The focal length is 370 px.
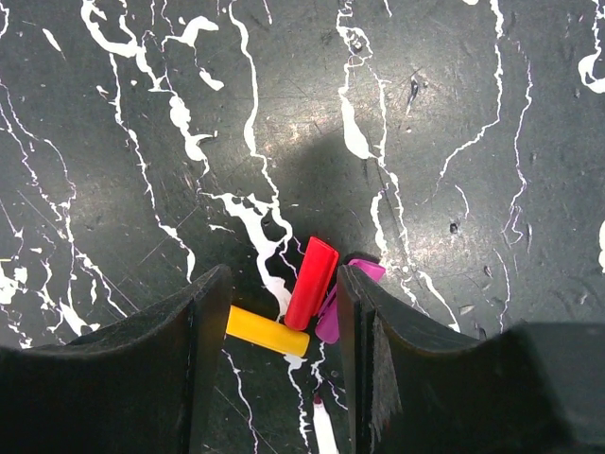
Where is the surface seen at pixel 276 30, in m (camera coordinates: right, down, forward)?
(-0.011, -0.081, 0.151)

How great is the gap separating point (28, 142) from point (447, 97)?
18.2 centimetres

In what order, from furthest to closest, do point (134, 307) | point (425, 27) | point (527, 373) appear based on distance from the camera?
point (134, 307) > point (425, 27) > point (527, 373)

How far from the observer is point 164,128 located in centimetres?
16.0

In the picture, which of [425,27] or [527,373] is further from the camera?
[425,27]

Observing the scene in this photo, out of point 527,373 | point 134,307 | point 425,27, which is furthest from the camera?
point 134,307

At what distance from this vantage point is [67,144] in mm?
162

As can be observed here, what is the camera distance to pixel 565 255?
6.45 inches

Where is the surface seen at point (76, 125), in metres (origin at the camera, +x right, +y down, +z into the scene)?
(-0.099, -0.046, 0.161)

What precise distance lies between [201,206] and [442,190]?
10.6 cm

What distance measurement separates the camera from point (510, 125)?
154 millimetres

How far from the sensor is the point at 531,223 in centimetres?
16.2

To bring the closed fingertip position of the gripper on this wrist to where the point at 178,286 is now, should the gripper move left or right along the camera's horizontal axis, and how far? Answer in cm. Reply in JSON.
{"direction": "left", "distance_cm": 5.0}

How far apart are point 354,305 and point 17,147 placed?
6.46 inches

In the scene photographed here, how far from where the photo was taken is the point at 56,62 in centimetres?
15.6

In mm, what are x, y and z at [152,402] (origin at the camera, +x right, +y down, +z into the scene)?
(-27, 30, 65)

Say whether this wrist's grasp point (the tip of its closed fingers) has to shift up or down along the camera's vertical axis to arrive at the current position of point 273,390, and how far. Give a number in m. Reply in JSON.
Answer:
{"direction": "down", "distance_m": 0.062}

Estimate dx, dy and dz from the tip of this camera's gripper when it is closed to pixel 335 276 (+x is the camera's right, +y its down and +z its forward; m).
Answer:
(0.022, 0.004, 0.018)

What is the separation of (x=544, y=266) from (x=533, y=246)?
0.035 ft

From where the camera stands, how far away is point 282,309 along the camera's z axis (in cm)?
17.4

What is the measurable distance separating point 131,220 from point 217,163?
4.8cm

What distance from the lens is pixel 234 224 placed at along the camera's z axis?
0.547ft

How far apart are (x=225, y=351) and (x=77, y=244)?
8.5 cm

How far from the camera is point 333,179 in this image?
16.1cm

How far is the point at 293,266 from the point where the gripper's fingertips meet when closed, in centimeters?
2.0

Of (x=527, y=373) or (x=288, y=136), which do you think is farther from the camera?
(x=288, y=136)
